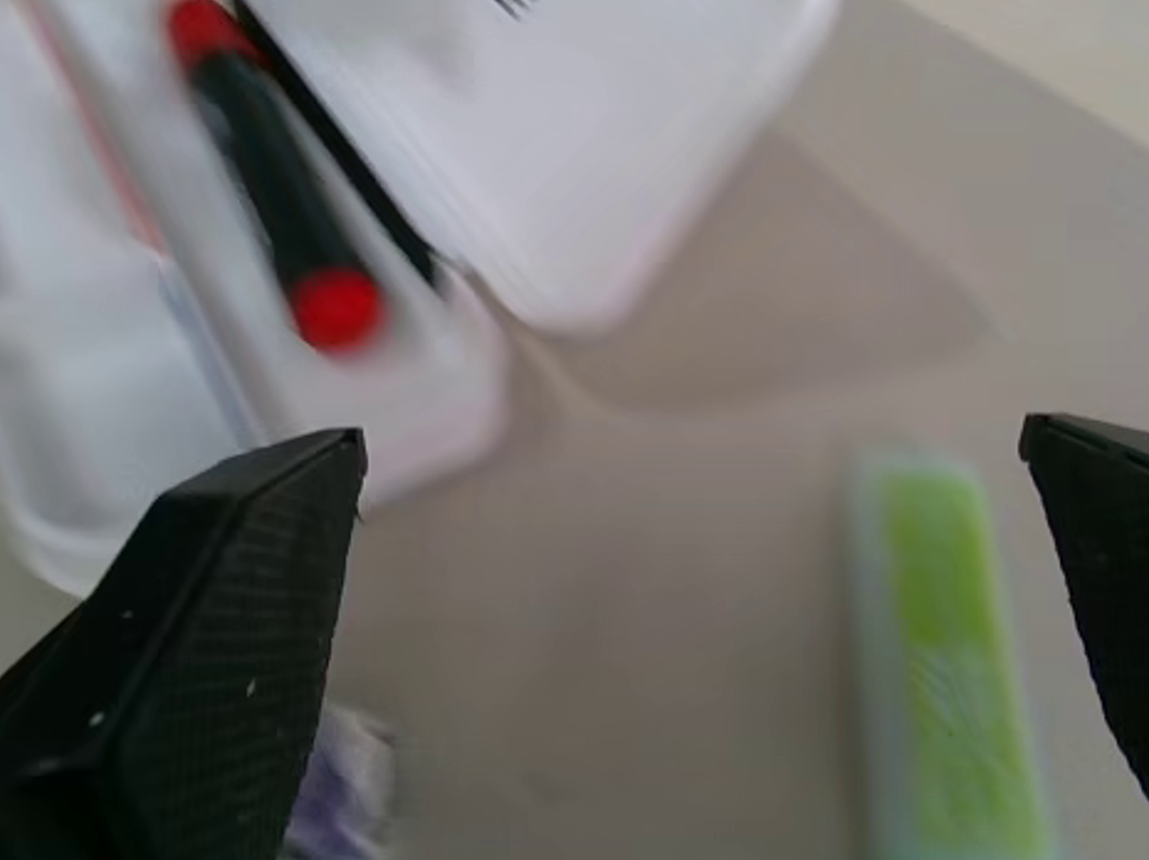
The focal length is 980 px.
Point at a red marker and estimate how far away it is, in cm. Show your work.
Location: (332, 295)
Opposite edges: (239, 184), (305, 154)
Span in pixels = √((305 − 239)² + (184 − 154)²) = 72 px
True span ≈ 1.5 cm
Distance = focal length × true span / span in pixels = 980 × 1.5 / 72 = 20.4 cm
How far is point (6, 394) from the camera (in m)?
0.174
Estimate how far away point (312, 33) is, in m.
0.241
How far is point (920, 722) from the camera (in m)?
0.146
